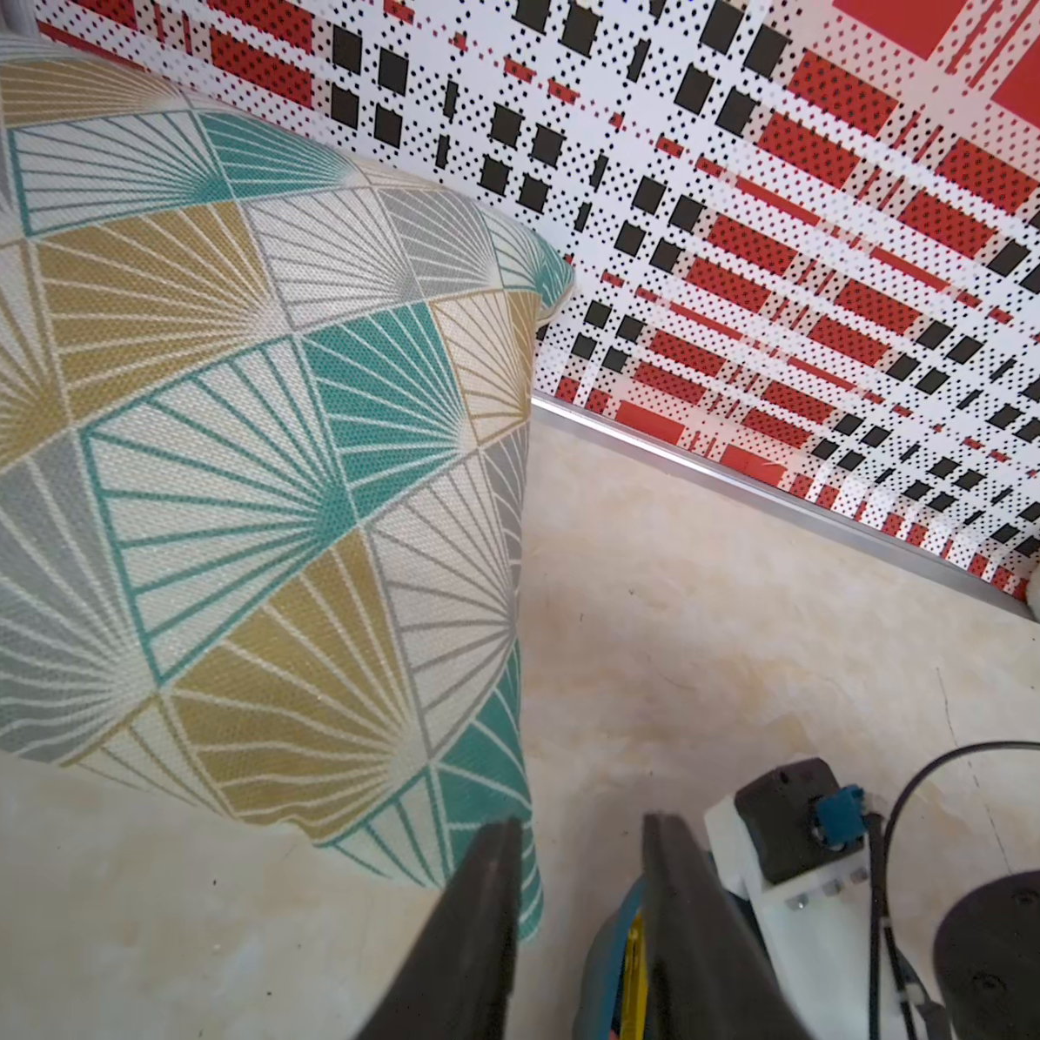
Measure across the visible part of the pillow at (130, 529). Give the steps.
Real span ≈ 27.3 cm
Opposite edges: (72, 764), (236, 111)
Span in pixels = √((236 - 72)² + (764 - 111)²) = 673 px
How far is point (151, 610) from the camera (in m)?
0.170
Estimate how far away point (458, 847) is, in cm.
19.3
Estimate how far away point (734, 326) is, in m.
0.504
